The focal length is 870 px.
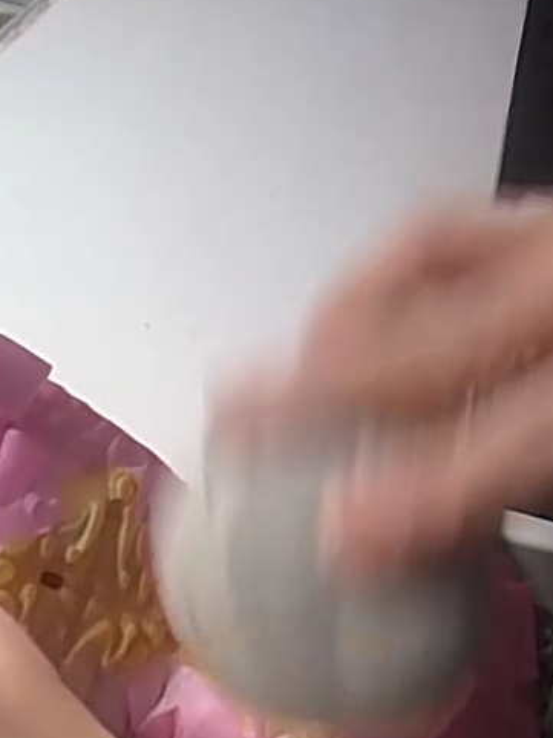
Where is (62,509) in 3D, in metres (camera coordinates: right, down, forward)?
(-0.047, 0.030, 0.198)

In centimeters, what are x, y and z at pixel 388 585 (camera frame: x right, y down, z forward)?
(1.9, 3.5, 14.9)

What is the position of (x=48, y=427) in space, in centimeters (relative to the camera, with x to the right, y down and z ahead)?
(-5.0, 1.2, 19.6)

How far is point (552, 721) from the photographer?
0.32m

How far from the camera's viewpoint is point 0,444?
190 mm

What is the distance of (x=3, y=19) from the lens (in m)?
0.43

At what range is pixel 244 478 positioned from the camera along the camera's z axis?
0.530 ft

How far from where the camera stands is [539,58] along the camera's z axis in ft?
2.52

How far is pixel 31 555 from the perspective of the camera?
19.0 cm

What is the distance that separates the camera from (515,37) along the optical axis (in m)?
0.58

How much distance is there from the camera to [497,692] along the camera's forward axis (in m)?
0.22

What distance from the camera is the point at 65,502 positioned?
0.651 ft

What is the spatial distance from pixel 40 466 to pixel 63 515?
0.01 metres
